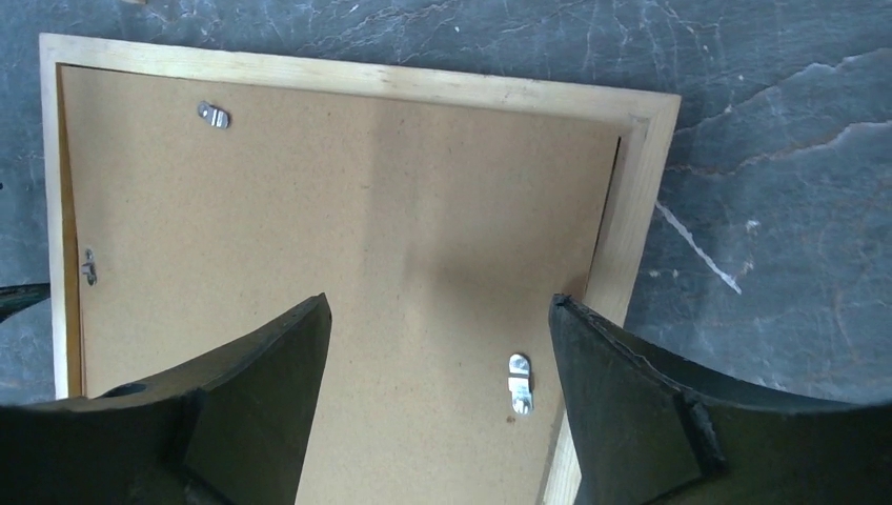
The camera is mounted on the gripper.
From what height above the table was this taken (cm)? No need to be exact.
18

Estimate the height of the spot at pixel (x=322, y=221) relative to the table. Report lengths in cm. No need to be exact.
2

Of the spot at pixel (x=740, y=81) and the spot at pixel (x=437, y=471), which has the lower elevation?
spot at pixel (x=740, y=81)

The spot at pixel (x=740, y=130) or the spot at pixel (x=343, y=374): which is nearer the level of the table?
spot at pixel (x=740, y=130)

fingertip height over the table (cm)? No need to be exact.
5

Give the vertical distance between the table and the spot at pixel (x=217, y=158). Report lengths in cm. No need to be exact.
2

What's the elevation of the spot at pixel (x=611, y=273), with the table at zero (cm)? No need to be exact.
2

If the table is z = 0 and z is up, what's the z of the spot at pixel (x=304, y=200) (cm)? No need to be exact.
2

